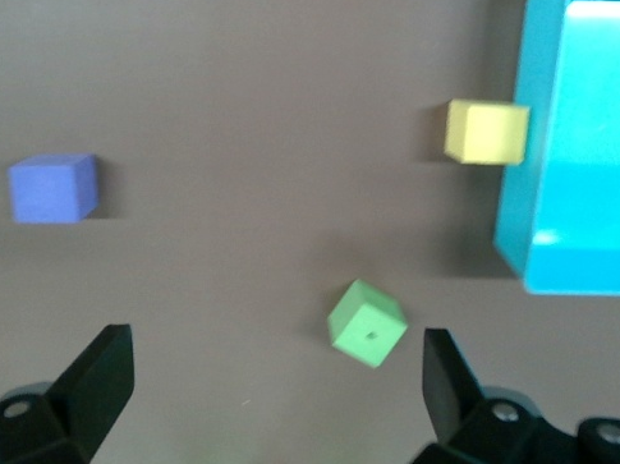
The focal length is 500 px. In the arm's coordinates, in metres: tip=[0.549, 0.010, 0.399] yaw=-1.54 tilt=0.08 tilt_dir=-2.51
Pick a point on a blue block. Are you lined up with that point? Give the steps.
Blue block: at (54, 189)
Spot straight below the gripper: (284, 146)
Offset right in the image ≈ -0.234 m
Offset up in the image ≈ -0.030 m
Image right, in the arm's axes = (cos(yaw), sin(yaw)) = (cos(-1.54), sin(-1.54)) = (0.031, -1.000)
Image up, in the arm's axes = (-sin(yaw), cos(yaw)) = (1.000, 0.031)
Move = offset right × image right + offset up × image up = -0.234 × (0.031, -1.000) + (-0.030) × (1.000, 0.031) = (-0.037, 0.233) m
New position = tip + move = (0.549, 0.010) + (-0.037, 0.233) = (0.512, 0.243) m
Length of the move = √((-0.037)² + 0.233²) = 0.236 m
Lined up (within 0.02 m)? 0.236 ≥ 0.02, so no
